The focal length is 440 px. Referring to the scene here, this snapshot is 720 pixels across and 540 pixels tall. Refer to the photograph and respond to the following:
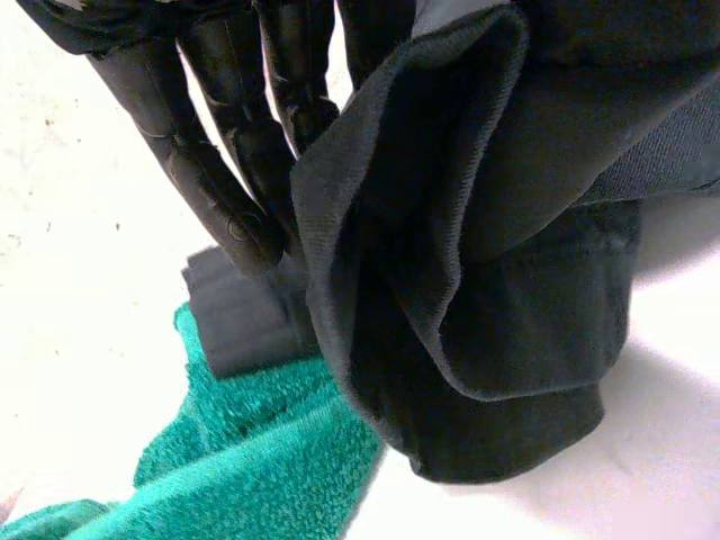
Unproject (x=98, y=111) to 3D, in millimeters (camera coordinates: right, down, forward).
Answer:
(-286, -177, 477)

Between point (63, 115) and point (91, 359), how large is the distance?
0.910ft

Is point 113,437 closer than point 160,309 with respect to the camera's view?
Yes

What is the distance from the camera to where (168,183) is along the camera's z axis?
52.5 centimetres

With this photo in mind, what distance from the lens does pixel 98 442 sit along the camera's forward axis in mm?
447

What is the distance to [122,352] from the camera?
53.8 cm

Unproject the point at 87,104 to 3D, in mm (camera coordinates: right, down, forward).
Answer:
(-294, -183, 470)

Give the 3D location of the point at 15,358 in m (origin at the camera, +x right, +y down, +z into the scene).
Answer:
(-0.384, 0.094, 0.486)

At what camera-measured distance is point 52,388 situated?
0.51m

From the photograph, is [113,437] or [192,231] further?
[192,231]

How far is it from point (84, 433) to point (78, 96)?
0.37m

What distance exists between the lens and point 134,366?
50.9 cm

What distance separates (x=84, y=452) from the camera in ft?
1.50

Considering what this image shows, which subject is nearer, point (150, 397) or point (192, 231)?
point (150, 397)

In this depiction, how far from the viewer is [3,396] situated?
488 millimetres

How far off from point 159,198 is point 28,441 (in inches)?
12.62

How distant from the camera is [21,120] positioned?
1.464ft

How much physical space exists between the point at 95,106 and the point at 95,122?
16mm

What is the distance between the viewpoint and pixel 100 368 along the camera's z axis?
1.743ft

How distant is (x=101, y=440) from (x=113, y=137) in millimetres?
325

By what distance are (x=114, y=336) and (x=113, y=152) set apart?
0.713 feet
